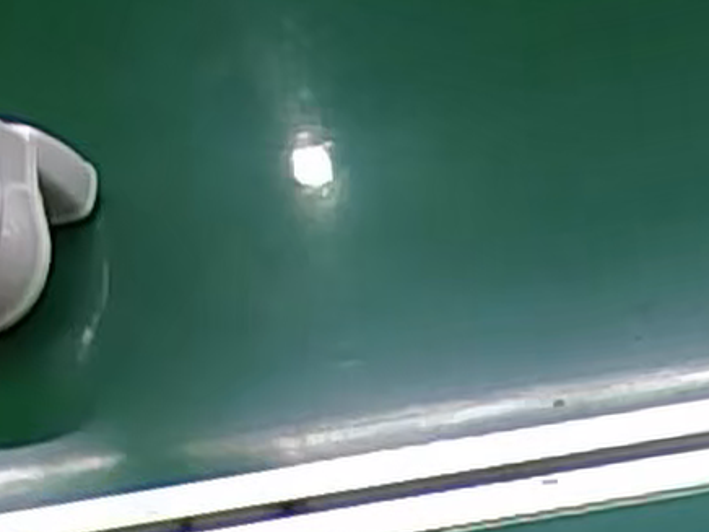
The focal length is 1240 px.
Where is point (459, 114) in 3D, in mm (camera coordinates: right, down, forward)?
(70, -100, 832)

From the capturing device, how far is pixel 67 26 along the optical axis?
82.2 cm

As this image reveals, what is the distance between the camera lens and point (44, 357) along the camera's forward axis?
0.562 metres

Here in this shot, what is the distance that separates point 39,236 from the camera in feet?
1.782

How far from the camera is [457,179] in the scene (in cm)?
91.4

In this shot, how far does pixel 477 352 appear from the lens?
1076 mm

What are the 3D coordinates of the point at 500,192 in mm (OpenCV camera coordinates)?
(108, -53, 914)

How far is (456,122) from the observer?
2.771 ft

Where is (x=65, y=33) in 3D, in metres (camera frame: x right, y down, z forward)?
(-0.180, -0.145, 0.824)

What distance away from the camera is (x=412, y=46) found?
78.1 centimetres

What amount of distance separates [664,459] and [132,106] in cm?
54.9

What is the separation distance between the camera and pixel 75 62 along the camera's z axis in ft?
2.733

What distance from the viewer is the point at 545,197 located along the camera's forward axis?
3.005 ft
